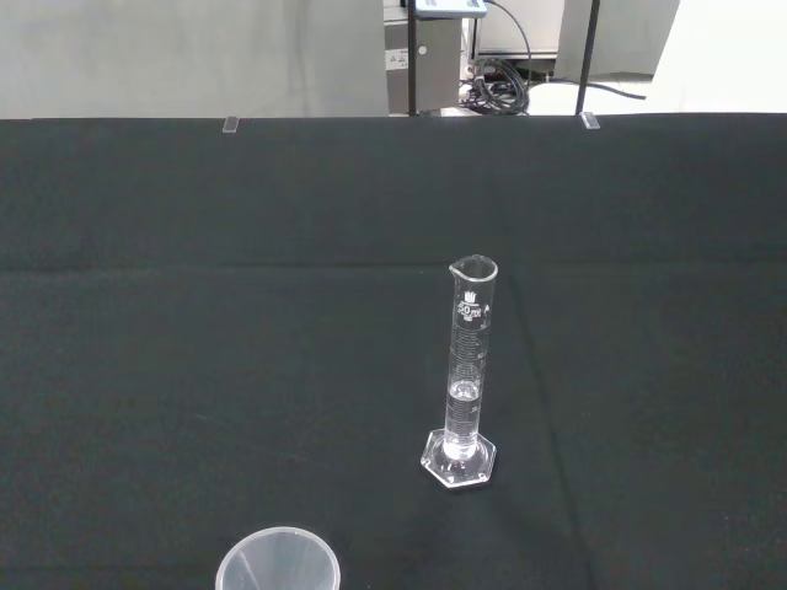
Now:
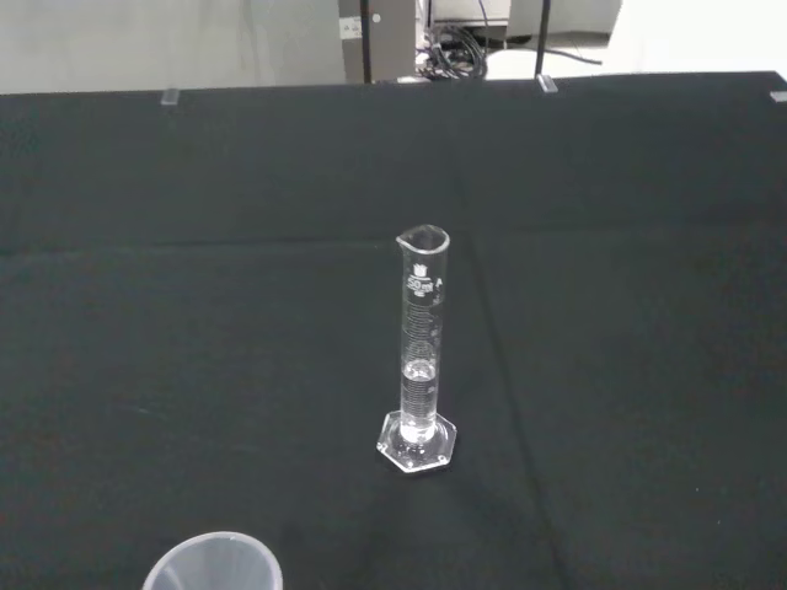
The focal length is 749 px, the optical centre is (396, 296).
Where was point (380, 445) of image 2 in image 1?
[424, 460]
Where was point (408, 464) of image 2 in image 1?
[450, 479]
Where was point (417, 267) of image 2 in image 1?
[467, 294]
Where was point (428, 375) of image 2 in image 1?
[472, 396]
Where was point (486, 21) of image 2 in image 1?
[529, 54]
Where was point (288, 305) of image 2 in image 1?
[339, 325]
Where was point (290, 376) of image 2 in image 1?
[341, 392]
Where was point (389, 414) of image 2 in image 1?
[432, 432]
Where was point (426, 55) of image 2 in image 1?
[469, 87]
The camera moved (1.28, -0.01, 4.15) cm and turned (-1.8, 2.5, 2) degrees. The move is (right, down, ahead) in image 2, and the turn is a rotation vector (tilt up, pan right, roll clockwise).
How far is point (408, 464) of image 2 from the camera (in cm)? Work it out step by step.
Match in image 1: (450, 479)
Lens distortion: small
With the camera's turn undone = (450, 479) rotated by (1.8, -2.5, -2) degrees = (423, 452)
Parallax in x = 423 - 408 = 15 px
Pixels from centre = 423 - 396 = 27 px
Depth = (focal length * move right - pixels from centre * move ahead) / parallax = (749 * 1.28 - 27 * 4.15) / 15 = (958.72 - 112.05) / 15 = 846.67 / 15 = 56.4 cm
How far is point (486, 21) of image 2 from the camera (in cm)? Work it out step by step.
Match in image 1: (529, 54)
Lens distortion: small
With the camera's turn undone = (529, 54) rotated by (1.8, -2.5, -2) degrees = (488, 25)
Parallax in y = 25 - 21 = 4 px, too small to triangulate
Depth by eye: about 260.9 cm
